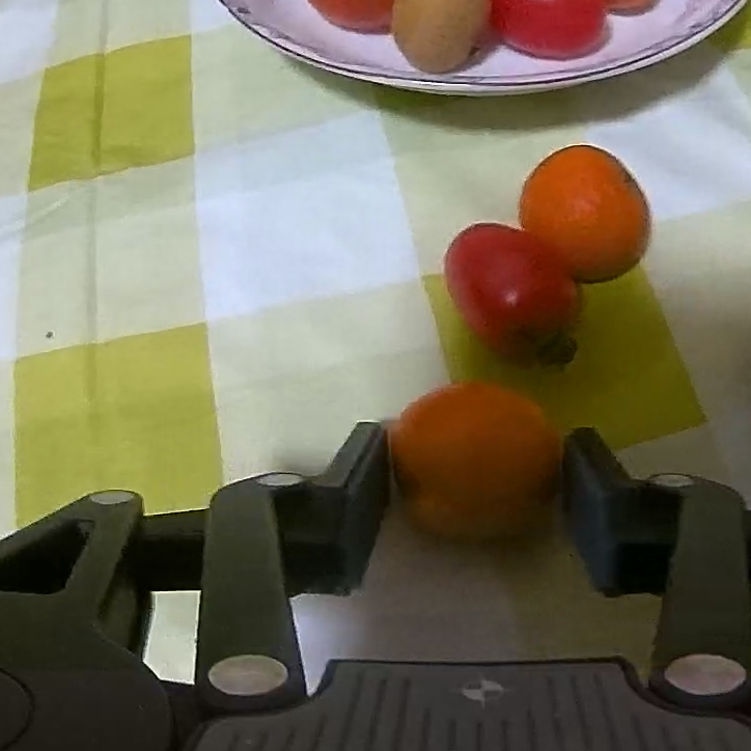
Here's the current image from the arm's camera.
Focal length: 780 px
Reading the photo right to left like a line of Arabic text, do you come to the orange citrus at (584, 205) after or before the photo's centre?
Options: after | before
before
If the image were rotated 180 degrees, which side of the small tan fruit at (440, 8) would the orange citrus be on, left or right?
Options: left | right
left
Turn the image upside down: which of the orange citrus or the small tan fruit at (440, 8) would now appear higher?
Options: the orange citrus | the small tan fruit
the orange citrus
